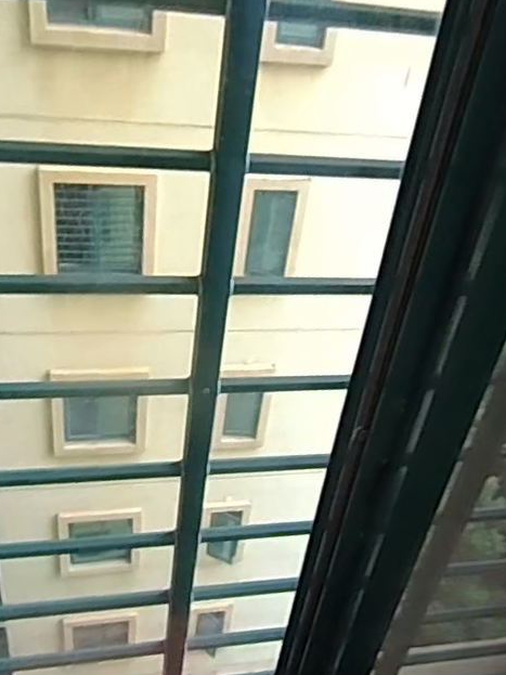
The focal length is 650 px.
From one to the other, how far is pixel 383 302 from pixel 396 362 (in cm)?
5.6

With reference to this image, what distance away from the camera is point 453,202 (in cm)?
50.3

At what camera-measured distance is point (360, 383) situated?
0.640m

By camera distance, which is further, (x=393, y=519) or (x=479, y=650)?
(x=479, y=650)

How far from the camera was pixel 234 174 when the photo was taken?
1.786 ft

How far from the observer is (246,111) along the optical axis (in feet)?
1.692

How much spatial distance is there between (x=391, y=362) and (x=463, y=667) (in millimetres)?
820

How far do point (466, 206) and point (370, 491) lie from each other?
0.982 ft

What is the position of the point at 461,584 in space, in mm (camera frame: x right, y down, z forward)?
(375, 447, 1185)

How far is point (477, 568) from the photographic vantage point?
3.846ft

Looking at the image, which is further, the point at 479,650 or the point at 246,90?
the point at 479,650

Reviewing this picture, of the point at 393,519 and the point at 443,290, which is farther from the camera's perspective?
the point at 393,519

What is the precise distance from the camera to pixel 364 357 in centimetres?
62.7

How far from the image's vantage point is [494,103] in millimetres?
461

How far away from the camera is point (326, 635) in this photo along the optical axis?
78.3 centimetres

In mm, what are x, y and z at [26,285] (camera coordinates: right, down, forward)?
(-192, -44, 547)

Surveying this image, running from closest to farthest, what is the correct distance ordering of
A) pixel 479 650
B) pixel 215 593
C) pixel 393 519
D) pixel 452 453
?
1. pixel 452 453
2. pixel 393 519
3. pixel 215 593
4. pixel 479 650

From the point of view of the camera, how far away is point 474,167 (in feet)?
1.588

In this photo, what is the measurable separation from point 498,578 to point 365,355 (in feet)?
2.426

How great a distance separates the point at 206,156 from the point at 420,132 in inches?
6.60

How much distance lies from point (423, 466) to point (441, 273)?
19.2cm

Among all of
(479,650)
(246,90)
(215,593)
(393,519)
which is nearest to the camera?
(246,90)

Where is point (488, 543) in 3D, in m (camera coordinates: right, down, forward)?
(0.418, 0.368, 1.175)
